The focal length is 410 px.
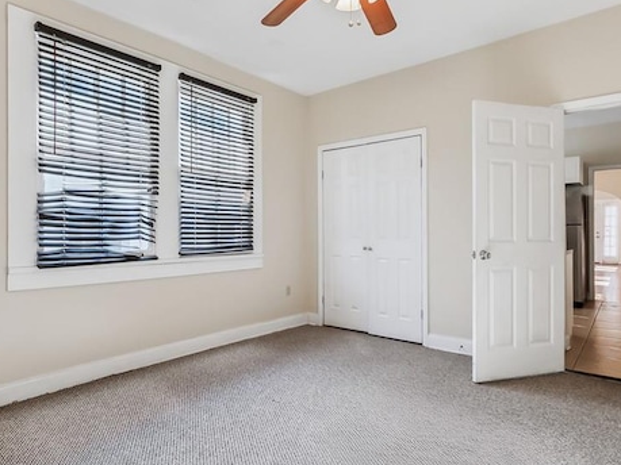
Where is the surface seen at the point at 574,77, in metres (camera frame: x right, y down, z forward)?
(2.10, -1.24, 3.21)

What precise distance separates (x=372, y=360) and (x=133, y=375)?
196 cm

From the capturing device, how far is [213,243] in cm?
392

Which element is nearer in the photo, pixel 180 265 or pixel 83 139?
pixel 83 139

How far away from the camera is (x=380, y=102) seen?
14.2ft

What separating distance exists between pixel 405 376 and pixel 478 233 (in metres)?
1.25

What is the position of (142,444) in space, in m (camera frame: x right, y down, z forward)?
(-0.88, 1.11, 2.16)

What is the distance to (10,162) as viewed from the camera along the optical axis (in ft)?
8.57

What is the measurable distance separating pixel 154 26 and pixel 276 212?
2.18 metres

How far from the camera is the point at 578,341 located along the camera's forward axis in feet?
13.6

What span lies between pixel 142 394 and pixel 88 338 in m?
0.63

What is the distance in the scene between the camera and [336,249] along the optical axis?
15.6 ft

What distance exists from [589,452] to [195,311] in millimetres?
3013

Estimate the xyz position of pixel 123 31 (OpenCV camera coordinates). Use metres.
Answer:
(-1.50, -1.62, 3.20)

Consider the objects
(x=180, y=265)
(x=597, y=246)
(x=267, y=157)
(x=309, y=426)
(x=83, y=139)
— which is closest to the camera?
(x=309, y=426)

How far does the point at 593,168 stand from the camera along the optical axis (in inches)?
253

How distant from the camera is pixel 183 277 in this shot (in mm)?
3664

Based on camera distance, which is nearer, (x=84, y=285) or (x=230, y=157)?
(x=84, y=285)

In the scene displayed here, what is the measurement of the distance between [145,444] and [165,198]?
199 cm

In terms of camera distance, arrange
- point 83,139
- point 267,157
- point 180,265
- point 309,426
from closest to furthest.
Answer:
point 309,426 < point 83,139 < point 180,265 < point 267,157

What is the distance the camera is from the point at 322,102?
483 centimetres

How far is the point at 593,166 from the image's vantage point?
6.44 m

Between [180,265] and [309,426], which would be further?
[180,265]
